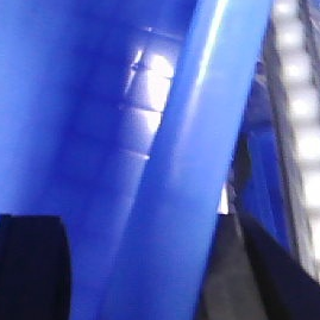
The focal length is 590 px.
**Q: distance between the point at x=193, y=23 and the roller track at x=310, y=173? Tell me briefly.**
29.2 centimeters or so.

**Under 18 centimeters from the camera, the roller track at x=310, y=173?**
No.

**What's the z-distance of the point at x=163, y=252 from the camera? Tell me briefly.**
11.3 centimeters.

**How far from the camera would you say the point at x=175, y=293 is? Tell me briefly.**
The depth is 10.7 centimeters.

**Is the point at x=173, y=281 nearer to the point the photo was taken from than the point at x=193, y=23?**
Yes.

